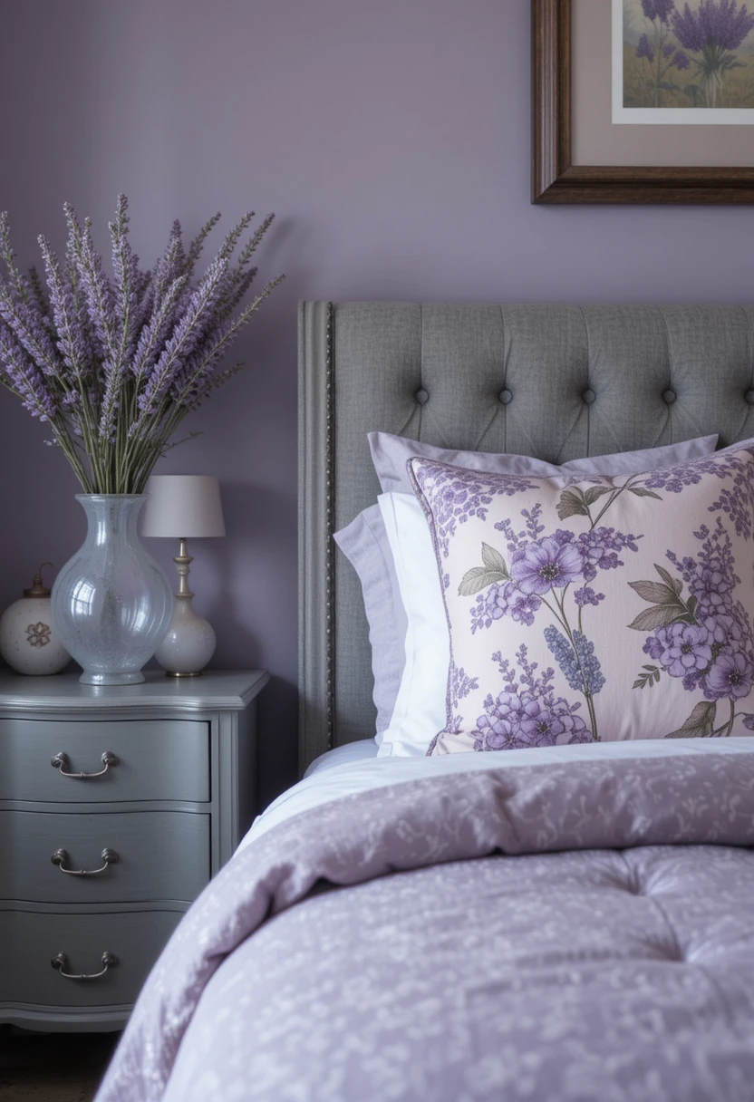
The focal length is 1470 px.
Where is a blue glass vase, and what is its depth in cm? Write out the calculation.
Position in the image: (111, 595)
Edges: (111, 494), (111, 683)
Size in the image = 683 - 494 = 189 px
Physical size ≈ 31.9 cm
Distance = focal length × physical size / size in the image = 1470 × 31.9 / 189 = 248.1 cm
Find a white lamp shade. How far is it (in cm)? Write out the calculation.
Position in the image: (183, 507)
Edges: (146, 507), (222, 507)
Size in the image = 222 - 146 = 76 px
Physical size ≈ 13.2 cm
Distance = focal length × physical size / size in the image = 1470 × 13.2 / 76 = 255.3 cm
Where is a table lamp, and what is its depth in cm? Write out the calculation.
Position in the image: (183, 524)
Edges: (183, 475), (185, 676)
Size in the image = √((185 - 183)² + (676 - 475)²) = 201 px
Physical size ≈ 35.0 cm
Distance = focal length × physical size / size in the image = 1470 × 35.0 / 201 = 256.0 cm
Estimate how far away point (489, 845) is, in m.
1.64
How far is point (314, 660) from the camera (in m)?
2.60
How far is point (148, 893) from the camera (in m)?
2.38
